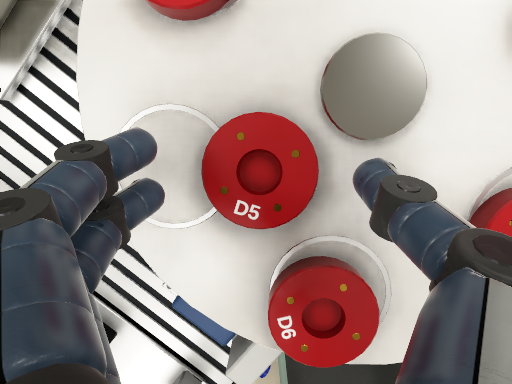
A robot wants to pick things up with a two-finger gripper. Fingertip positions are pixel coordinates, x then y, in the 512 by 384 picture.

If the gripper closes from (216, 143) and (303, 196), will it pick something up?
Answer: No

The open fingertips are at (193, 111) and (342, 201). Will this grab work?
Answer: Yes

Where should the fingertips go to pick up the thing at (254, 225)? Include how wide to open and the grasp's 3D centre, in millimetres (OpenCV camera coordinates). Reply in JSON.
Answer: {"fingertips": [[192, 132], [327, 207]], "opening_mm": 78, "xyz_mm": [2, -11, 151]}

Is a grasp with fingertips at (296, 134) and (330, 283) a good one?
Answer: No

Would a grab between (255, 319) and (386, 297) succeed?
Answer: Yes

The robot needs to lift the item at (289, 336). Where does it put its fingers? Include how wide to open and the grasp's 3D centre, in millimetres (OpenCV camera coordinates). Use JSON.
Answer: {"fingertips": [[250, 324], [392, 287]], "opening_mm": 78, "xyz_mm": [34, 61, 160]}

